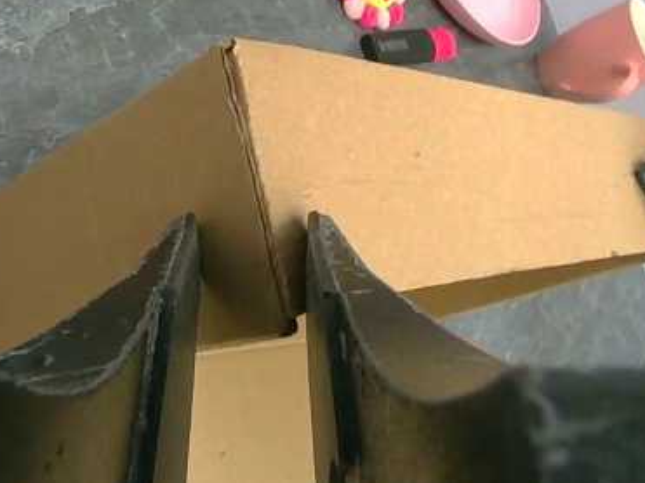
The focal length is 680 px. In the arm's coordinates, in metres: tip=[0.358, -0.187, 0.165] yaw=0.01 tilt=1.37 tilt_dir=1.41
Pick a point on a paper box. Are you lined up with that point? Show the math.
Paper box: pixel (477, 193)
Going straight down, the gripper lands at: (252, 233)
Error right in the picture ≈ 0.074 m
Error up in the picture ≈ 0.023 m
Picture right, in the arm's axes = (cos(yaw), sin(yaw)) = (cos(0.01), sin(0.01)) = (1.000, 0.010)
Picture up, in the arm's axes = (-sin(yaw), cos(yaw)) = (-0.010, 1.000)
Move = error right × picture right + error up × picture up = 0.074 × (1.000, 0.010) + 0.023 × (-0.010, 1.000) = (0.074, 0.024) m
Target = tip + move = (0.358, -0.187) + (0.074, 0.024) = (0.432, -0.163) m
Distance to move = √(0.074² + 0.024²) = 0.078 m
Lined up (within 0.02 m)? 0.078 ≥ 0.02, so no
